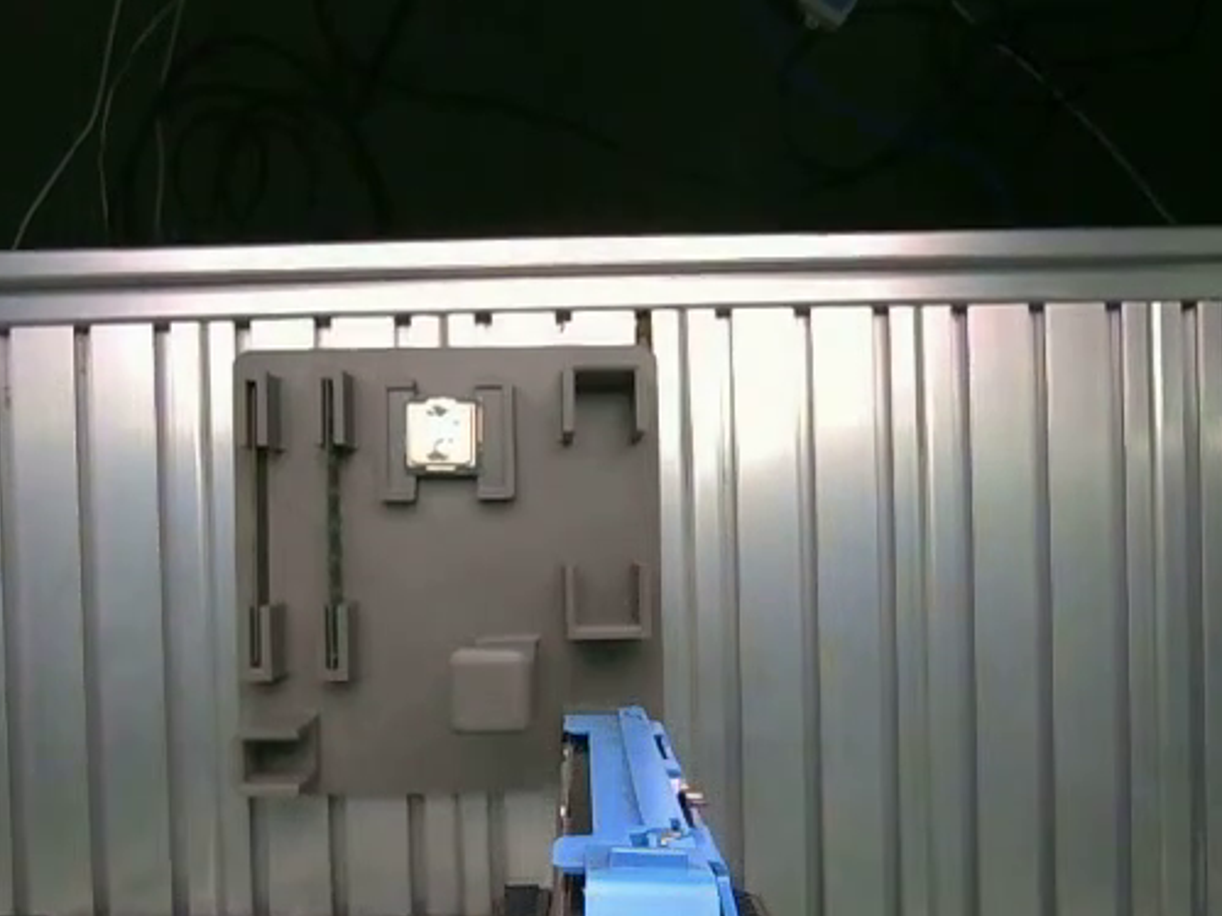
**How far away from the viewer does the grey fixture plate sit? Give it in centimetres. Use a full sentence.**
The grey fixture plate is at a depth of 47.1 centimeters.

**Find the true width of the grey fixture plate. Give it in centimetres. Use a full sentence.**
The breadth of the grey fixture plate is about 20.0 centimeters.

